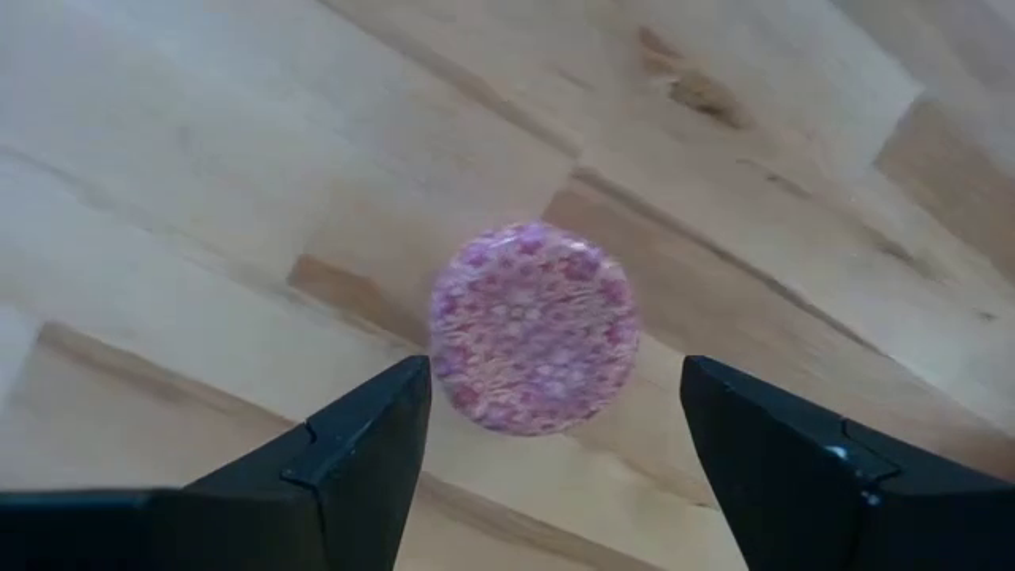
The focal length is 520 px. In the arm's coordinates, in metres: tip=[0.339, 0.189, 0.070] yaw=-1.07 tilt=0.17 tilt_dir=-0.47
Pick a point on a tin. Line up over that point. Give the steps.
Tin: at (533, 327)
Where the gripper would land: (539, 321)
Gap right in the picture ≈ -0.002 m
Gap up in the picture ≈ -0.002 m
Picture right, in the arm's axes = (cos(yaw), sin(yaw)) = (cos(-1.07), sin(-1.07)) = (0.480, -0.877)
Picture up, in the arm's axes = (-sin(yaw), cos(yaw)) = (0.877, 0.480)
Move = gap right * picture right + gap up * picture up = -0.002 * (0.480, -0.877) + (-0.002) * (0.877, 0.480) = (-0.003, 0.001) m
Target = tip + move = (0.339, 0.189) + (-0.003, 0.001) = (0.336, 0.190) m
Length of the move = sqrt((-0.003)^2 + 0.001^2) = 0.003 m
Lined up before the move (within 0.02 m)? 0.003 < 0.02, so yes
